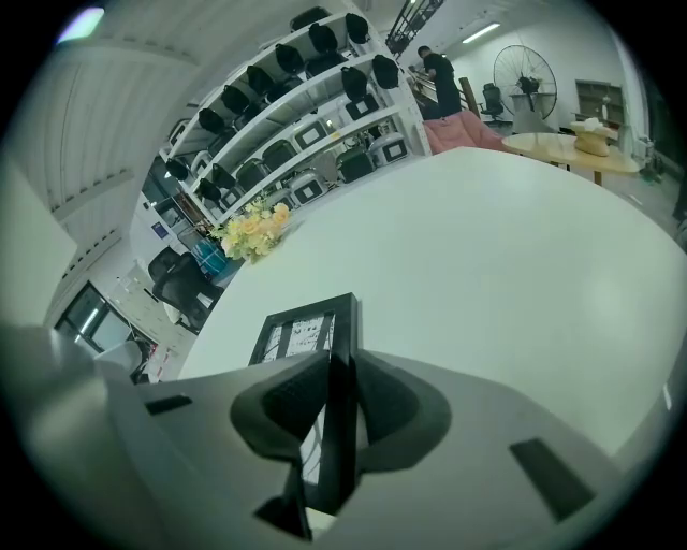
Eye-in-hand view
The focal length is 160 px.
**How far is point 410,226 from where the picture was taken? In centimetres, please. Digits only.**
21.1

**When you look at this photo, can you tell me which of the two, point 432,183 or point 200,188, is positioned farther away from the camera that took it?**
point 200,188

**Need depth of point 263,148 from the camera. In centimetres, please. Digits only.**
140.1

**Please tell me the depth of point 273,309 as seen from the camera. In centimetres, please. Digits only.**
22.8

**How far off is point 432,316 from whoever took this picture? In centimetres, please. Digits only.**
11.6

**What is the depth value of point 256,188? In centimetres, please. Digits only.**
116.2

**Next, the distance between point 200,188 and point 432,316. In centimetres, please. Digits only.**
180.7

